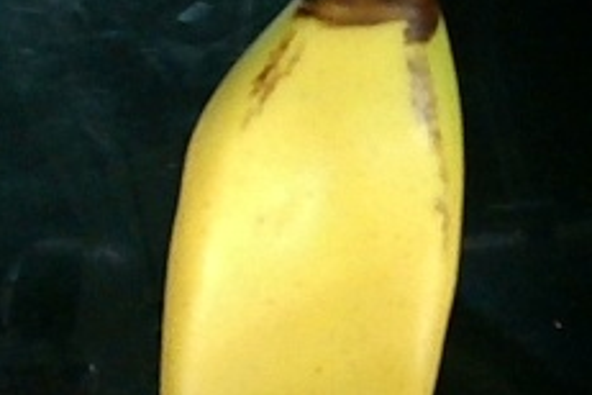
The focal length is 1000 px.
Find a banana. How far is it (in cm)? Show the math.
Pixel: (313, 244)
Edge pixels: (162, 341), (437, 372)
Span in pixels = √((437 − 162)² + (372 − 341)²) = 277 px
True span ≈ 3.4 cm
Depth = focal length × true span ÷ span in pixels = 1000 × 3.4 ÷ 277 = 12.3 cm
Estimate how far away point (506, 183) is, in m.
0.187
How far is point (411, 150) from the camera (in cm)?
11.5
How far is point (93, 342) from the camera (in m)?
0.199
